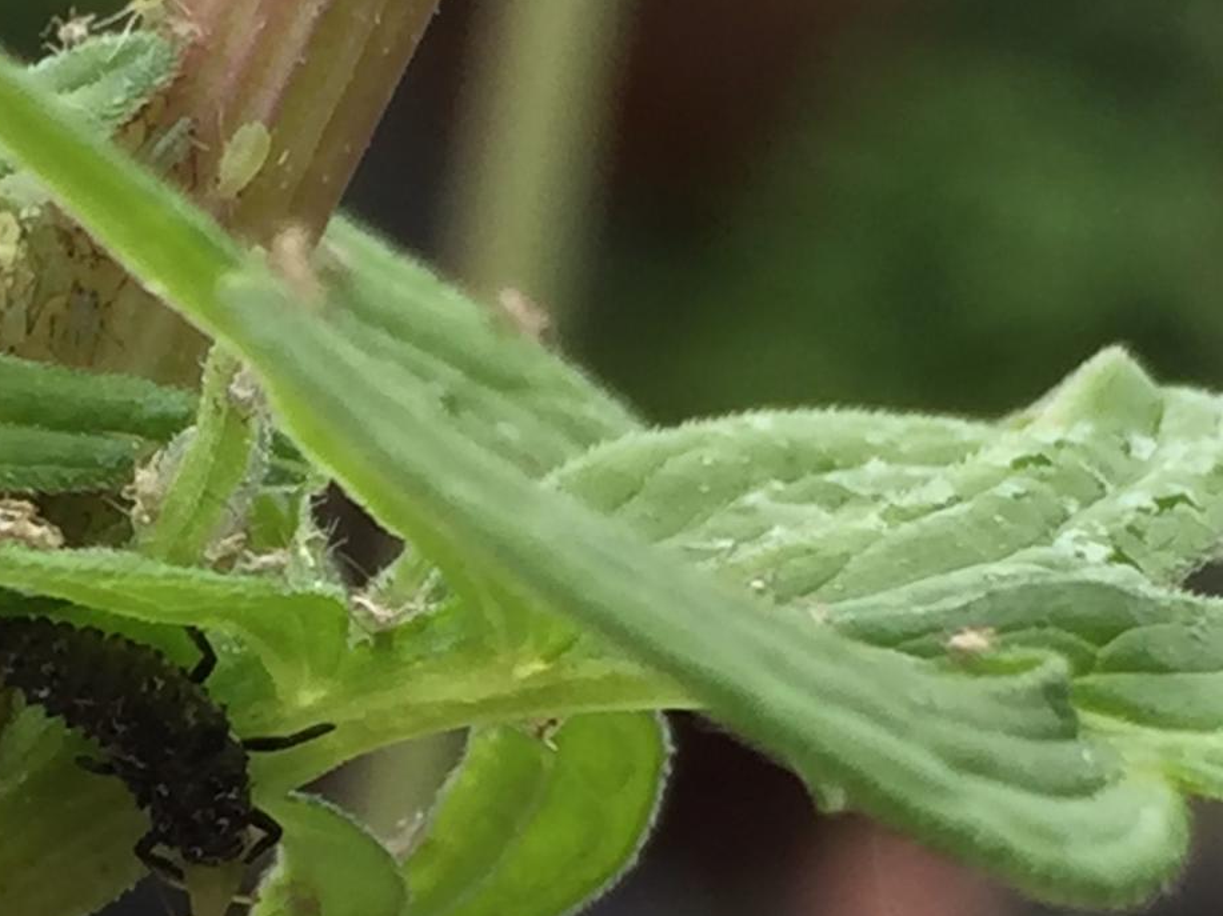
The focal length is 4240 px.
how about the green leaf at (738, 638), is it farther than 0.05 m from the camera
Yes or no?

yes

